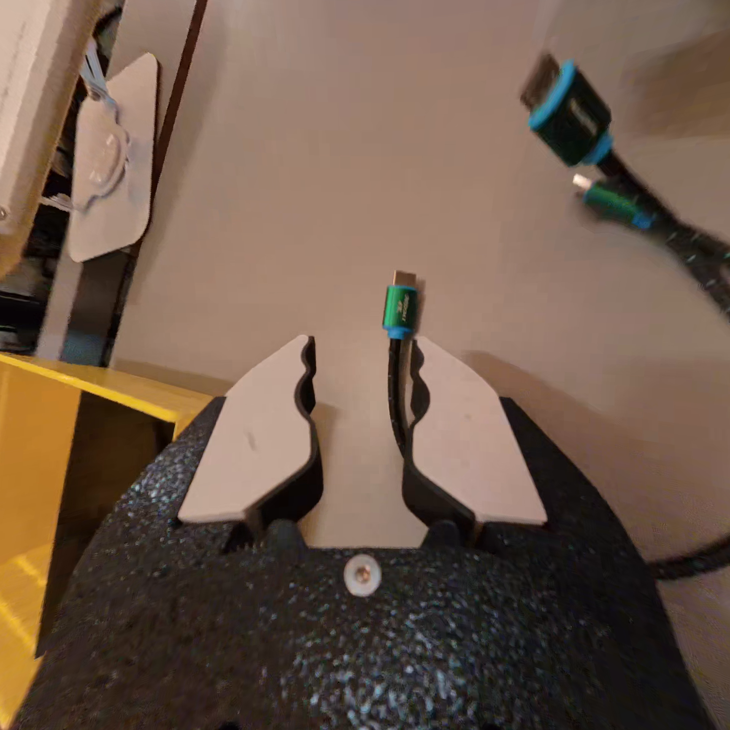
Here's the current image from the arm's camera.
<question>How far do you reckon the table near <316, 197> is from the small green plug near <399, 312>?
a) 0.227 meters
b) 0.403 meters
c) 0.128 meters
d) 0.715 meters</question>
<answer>c) 0.128 meters</answer>
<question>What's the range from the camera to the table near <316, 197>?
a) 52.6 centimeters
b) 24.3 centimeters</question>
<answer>b) 24.3 centimeters</answer>
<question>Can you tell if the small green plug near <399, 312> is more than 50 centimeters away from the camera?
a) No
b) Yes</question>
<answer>a) No</answer>
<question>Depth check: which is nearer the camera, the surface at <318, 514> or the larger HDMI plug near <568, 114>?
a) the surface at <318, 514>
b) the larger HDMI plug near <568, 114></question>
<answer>b) the larger HDMI plug near <568, 114></answer>
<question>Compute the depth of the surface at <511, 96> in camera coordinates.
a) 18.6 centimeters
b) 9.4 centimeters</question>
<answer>a) 18.6 centimeters</answer>
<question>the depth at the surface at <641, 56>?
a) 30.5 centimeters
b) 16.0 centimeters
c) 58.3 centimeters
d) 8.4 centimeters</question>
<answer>b) 16.0 centimeters</answer>
